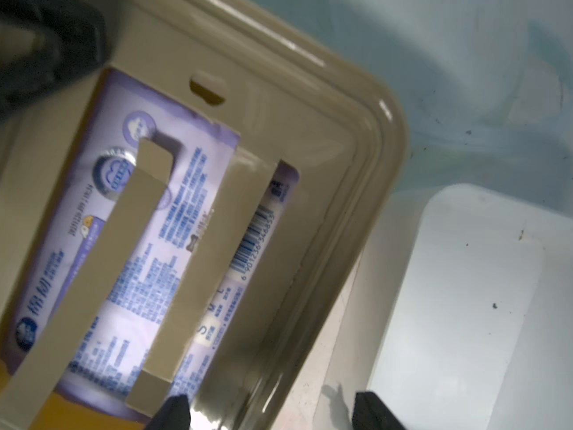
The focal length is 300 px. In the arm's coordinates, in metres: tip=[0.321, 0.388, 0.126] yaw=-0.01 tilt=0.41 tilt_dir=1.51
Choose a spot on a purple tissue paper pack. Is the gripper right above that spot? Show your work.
Purple tissue paper pack: at (148, 255)
Spot straight below the gripper: (264, 379)
Offset right in the picture ≈ -0.047 m
Offset up in the picture ≈ 0.041 m
Picture right, in the arm's axes = (cos(yaw), sin(yaw)) = (cos(-0.01), sin(-0.01)) = (1.000, -0.010)
Picture up, in the arm's axes = (-sin(yaw), cos(yaw)) = (0.010, 1.000)
Move = offset right · picture right + offset up · picture up = -0.047 · (1.000, -0.010) + 0.041 · (0.010, 1.000) = (-0.047, 0.041) m
New position = tip + move = (0.321, 0.388) + (-0.047, 0.041) = (0.274, 0.429) m
Length of the move = √((-0.047)² + 0.041²) = 0.062 m
Lined up (within 0.02 m)? 0.062 ≥ 0.02, so no
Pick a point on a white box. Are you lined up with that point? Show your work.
White box: at (477, 305)
Spot straight below the gripper: (264, 379)
Offset right in the picture ≈ 0.150 m
Offset up in the picture ≈ 0.001 m
Picture right, in the arm's axes = (cos(yaw), sin(yaw)) = (cos(-0.01), sin(-0.01)) = (1.000, -0.010)
Picture up, in the arm's axes = (-sin(yaw), cos(yaw)) = (0.010, 1.000)
Move = offset right · picture right + offset up · picture up = 0.150 · (1.000, -0.010) + 0.001 · (0.010, 1.000) = (0.150, -0.001) m
New position = tip + move = (0.321, 0.388) + (0.150, -0.001) = (0.471, 0.387) m
Length of the move = √(0.150² + (-0.001)²) = 0.150 m
Lined up (within 0.02 m)? 0.150 ≥ 0.02, so no
